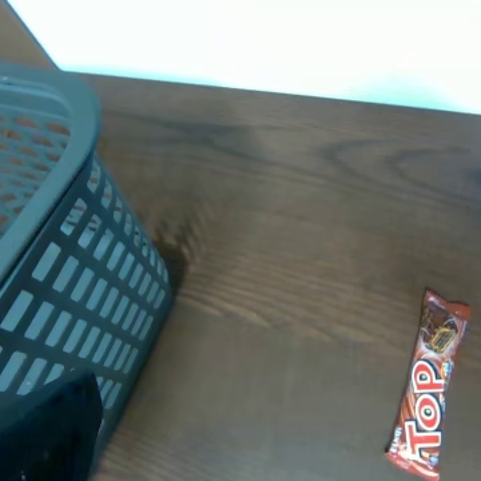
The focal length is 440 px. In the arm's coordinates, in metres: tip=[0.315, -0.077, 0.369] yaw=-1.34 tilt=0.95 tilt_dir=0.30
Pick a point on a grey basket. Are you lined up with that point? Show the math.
Grey basket: pixel (22, 275)
Where the gripper would land if lowered vertically: (336, 454)
Error right in the image ≈ -0.180 m
Error up in the image ≈ 0.087 m
Image right, in the arm's axes = (cos(yaw), sin(yaw)) = (cos(-1.34), sin(-1.34)) = (0.229, -0.973)
Image up, in the arm's axes = (-sin(yaw), cos(yaw)) = (0.973, 0.229)
Move = error right · image right + error up · image up = -0.180 · (0.229, -0.973) + 0.087 · (0.973, 0.229) = (0.043, 0.195) m
New position = tip + move = (0.315, -0.077) + (0.043, 0.195) = (0.358, 0.118) m
Length of the move = √(0.043² + 0.195²) = 0.200 m
Lined up (within 0.02 m)? 0.200 ≥ 0.02, so no
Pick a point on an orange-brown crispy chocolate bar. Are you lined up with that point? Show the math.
Orange-brown crispy chocolate bar: pixel (416, 438)
Where the gripper would land if lowered vertically: (336, 454)
Error right in the image ≈ 0.077 m
Error up in the image ≈ 0.014 m
Image right, in the arm's axes = (cos(yaw), sin(yaw)) = (cos(-1.34), sin(-1.34)) = (0.229, -0.973)
Image up, in the arm's axes = (-sin(yaw), cos(yaw)) = (0.973, 0.229)
Move = error right · image right + error up · image up = 0.077 · (0.229, -0.973) + 0.014 · (0.973, 0.229) = (0.031, -0.072) m
New position = tip + move = (0.315, -0.077) + (0.031, -0.072) = (0.346, -0.149) m
Length of the move = √(0.031² + (-0.072)²) = 0.078 m
Lined up (within 0.02 m)? 0.078 ≥ 0.02, so no
